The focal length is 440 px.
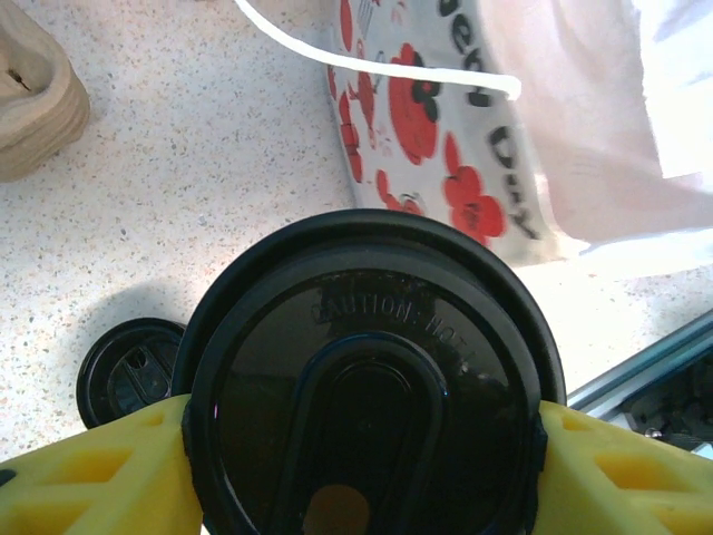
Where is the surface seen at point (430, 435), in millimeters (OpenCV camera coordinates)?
(14, 32, 82)

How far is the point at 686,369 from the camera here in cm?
43.2

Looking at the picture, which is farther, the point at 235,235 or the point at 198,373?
the point at 235,235

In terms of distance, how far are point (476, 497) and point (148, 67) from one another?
429 millimetres

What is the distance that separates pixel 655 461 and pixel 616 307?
430 millimetres

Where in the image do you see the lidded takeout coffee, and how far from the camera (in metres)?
(368, 334), 0.084 metres

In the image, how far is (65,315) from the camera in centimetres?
34.0

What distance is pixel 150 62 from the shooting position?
38.6 cm

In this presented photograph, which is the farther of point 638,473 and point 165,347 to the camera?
point 165,347

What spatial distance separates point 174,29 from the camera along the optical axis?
1.295 feet

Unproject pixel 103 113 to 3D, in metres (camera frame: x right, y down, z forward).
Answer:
(-0.219, -0.133, 0.371)

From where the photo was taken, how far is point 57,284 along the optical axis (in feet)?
1.124

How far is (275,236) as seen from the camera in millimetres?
94

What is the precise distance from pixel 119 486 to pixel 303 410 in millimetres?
32

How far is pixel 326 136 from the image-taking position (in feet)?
1.336

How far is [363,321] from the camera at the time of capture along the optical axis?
0.275ft

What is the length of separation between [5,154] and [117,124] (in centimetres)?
10.4

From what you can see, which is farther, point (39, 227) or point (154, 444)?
point (39, 227)
